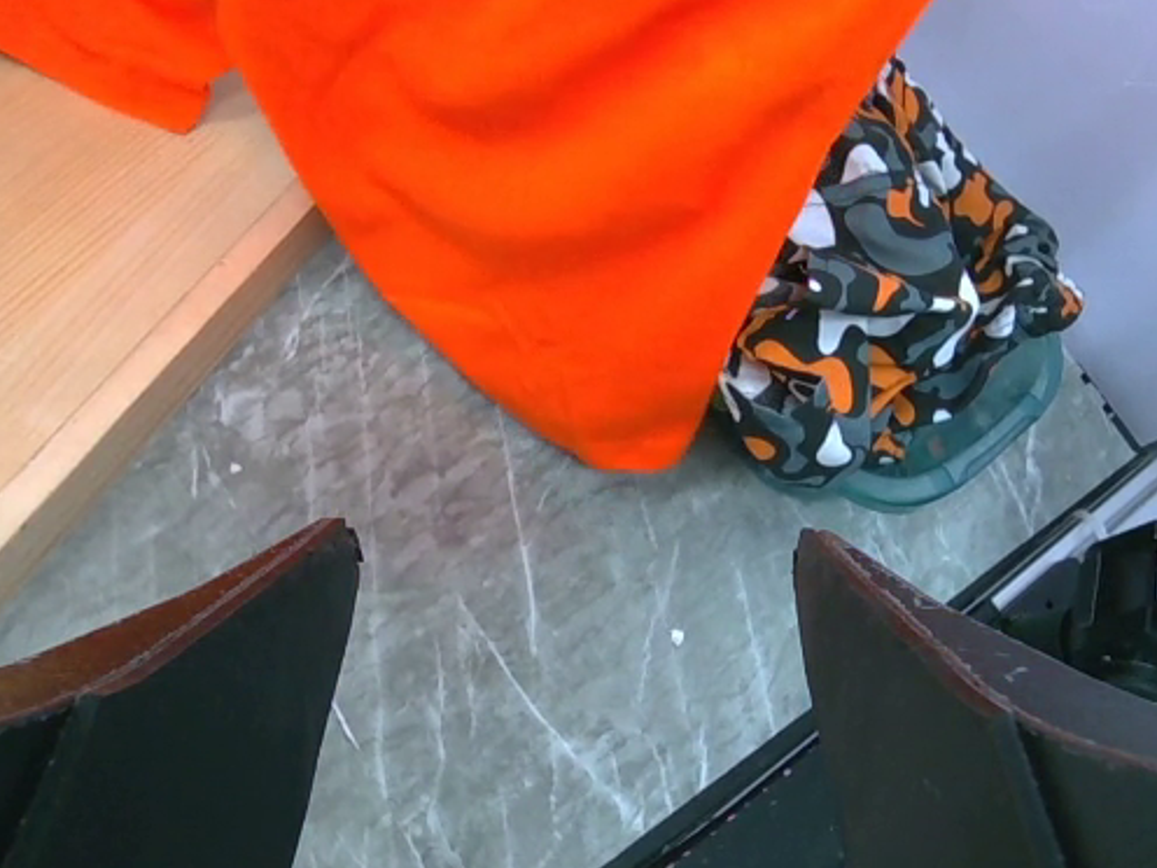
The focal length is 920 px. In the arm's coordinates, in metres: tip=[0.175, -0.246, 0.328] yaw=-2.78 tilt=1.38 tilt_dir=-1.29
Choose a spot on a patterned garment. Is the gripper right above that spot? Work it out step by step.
Patterned garment: at (913, 269)
Spot straight below the gripper: (328, 773)
Gap right in the image ≈ 0.230 m
Gap up in the image ≈ 0.235 m
Image right, in the arm's axes = (cos(yaw), sin(yaw)) = (cos(-2.78), sin(-2.78)) = (-0.935, -0.354)
Image up, in the arm's axes = (-sin(yaw), cos(yaw)) = (0.354, -0.935)
Move = gap right × image right + gap up × image up = 0.230 × (-0.935, -0.354) + 0.235 × (0.354, -0.935) = (-0.132, -0.301) m
New position = tip + move = (0.175, -0.246) + (-0.132, -0.301) = (0.043, -0.547) m
Length of the move = √((-0.132)² + (-0.301)²) = 0.329 m
Lined up (within 0.02 m)? 0.329 ≥ 0.02, so no
